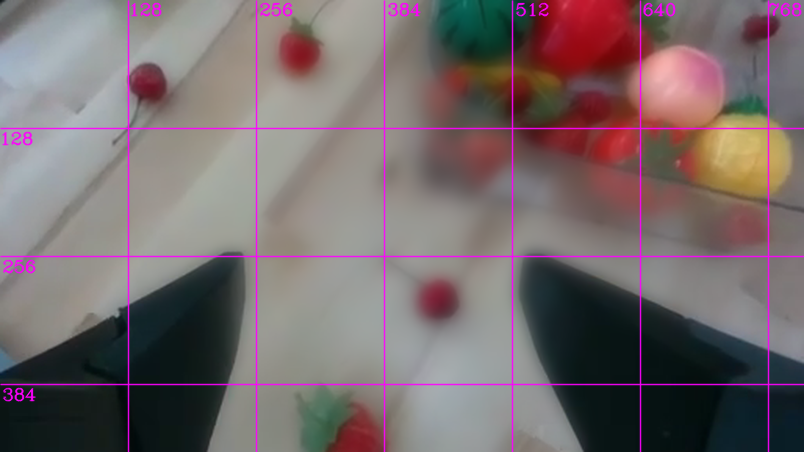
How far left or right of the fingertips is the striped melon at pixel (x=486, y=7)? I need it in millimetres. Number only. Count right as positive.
74

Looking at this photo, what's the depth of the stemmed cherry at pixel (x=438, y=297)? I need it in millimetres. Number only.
274

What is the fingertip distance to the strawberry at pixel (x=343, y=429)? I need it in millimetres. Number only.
165

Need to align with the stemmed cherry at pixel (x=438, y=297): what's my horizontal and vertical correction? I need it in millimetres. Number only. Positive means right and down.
(43, 95)

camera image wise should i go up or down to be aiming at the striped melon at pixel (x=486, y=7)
up

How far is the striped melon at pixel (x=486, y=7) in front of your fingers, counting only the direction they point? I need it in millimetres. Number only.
212

